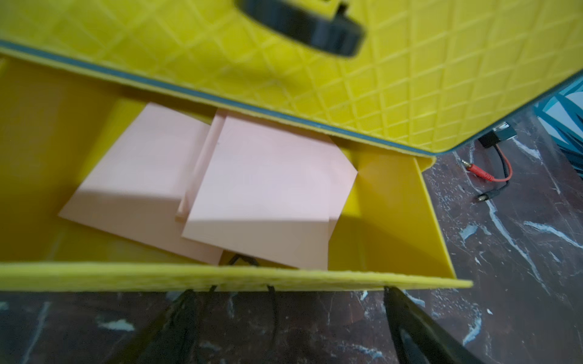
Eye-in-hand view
Q: Which one is closer to the lens, the surface at (288, 183) or the surface at (409, 350), in this image?
A: surface at (409, 350)
Q: Which is at less depth: the surface at (399, 317) or the surface at (122, 142)?
A: surface at (399, 317)
Q: Could you tell me how far apart the surface at (409, 350) and the surface at (288, 183) really are? I need it in m. Digits only.
A: 0.09
Q: How far does the camera sit from the surface at (65, 206)? I need it in m. Digits only.
A: 0.10
Q: How far apart are the surface at (122, 142) and the surface at (65, 206) in real space, point to point? I need it in m. Digits only.
A: 0.04
Q: distance from camera to the surface at (187, 327)? I need it in m. Digits only.
A: 0.09
Q: Let me know whether the surface at (429, 218) is farther from the camera than 0.04 m.
A: Yes
Q: need distance the surface at (187, 327) to the surface at (429, 218)
I need it in m. Digits only.
A: 0.12
